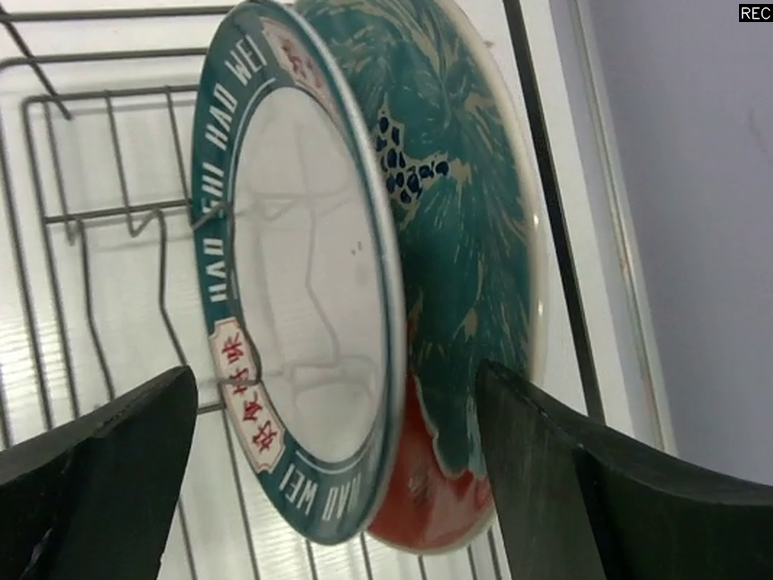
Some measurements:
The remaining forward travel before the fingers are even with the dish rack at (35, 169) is 16.5 cm.
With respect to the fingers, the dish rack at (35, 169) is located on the left.
